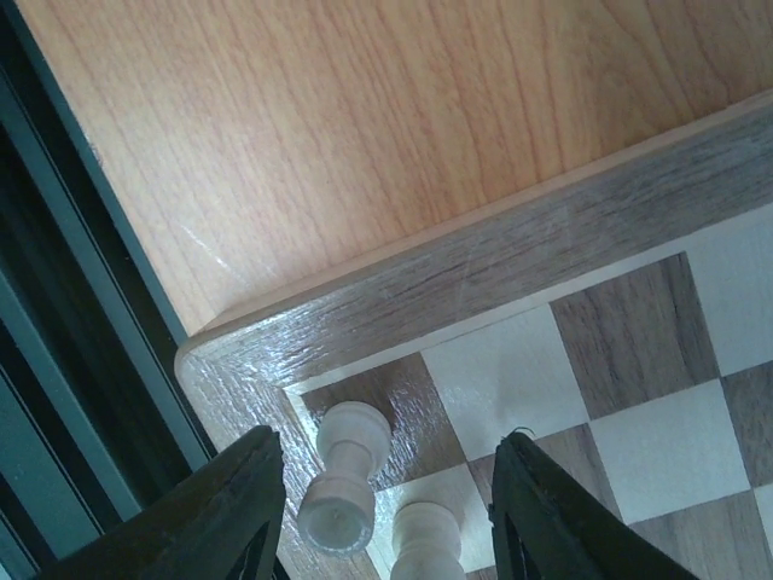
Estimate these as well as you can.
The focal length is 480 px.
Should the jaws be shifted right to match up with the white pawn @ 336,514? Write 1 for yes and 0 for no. 0
